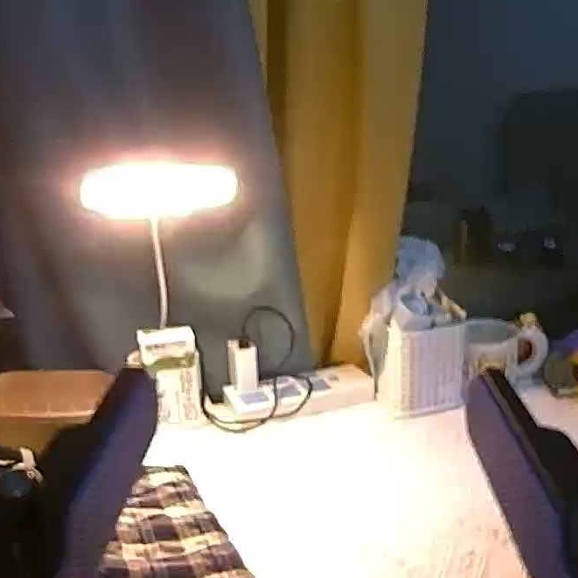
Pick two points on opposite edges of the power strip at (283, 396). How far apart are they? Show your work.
Physical span ≈ 19.8 cm
Edge pixels: (221, 407), (373, 381)
Span in the image = √((373 − 221)² + (407 − 381)²) = 154 px
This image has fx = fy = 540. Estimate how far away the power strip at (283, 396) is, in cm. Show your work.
Distance = focal length × physical span / span in the image = 540 × 19.8 / 154 = 69.4 cm
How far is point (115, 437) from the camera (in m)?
0.091
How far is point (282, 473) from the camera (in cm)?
52.7
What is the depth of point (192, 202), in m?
0.534
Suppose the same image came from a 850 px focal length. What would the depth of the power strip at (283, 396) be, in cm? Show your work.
Distance = focal length × physical span / span in the image = 850 × 19.8 / 154 = 109.3 cm
